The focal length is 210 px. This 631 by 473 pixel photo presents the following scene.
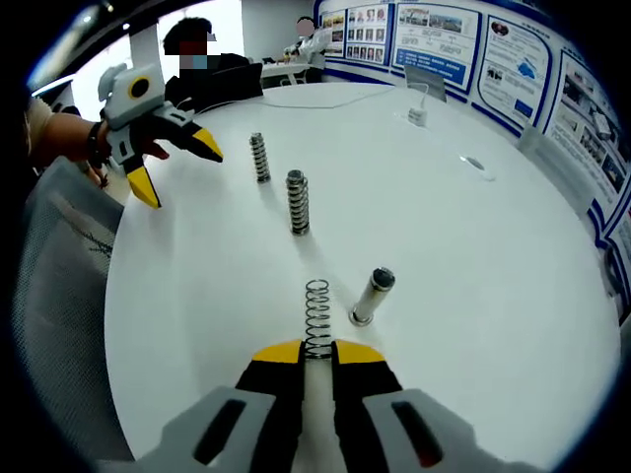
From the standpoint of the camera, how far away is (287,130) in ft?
1.046

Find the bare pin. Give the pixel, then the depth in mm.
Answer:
(373,293), 94 mm

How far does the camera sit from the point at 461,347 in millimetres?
116

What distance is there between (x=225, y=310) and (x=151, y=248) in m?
0.119

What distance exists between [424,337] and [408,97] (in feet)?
2.806

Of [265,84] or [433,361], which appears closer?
[433,361]

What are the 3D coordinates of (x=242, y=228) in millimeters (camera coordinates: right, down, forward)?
(-71, -14, 181)

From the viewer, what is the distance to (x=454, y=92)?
4.435ft

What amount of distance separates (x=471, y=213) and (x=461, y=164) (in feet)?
0.471

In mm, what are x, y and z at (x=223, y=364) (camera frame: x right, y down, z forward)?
(-64, 80, 110)

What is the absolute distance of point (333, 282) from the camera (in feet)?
0.495

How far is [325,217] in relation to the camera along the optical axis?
0.627 feet

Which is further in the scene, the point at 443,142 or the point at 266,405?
the point at 443,142

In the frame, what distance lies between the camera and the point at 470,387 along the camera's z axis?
0.310 ft

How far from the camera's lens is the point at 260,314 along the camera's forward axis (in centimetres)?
13.4

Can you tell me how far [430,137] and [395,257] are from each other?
12.98 inches

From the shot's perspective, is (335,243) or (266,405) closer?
(266,405)

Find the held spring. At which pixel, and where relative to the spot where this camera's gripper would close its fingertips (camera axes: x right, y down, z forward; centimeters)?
[315,317], offset (-0.6, -1.2, 0.9)

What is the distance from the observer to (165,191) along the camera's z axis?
222 millimetres
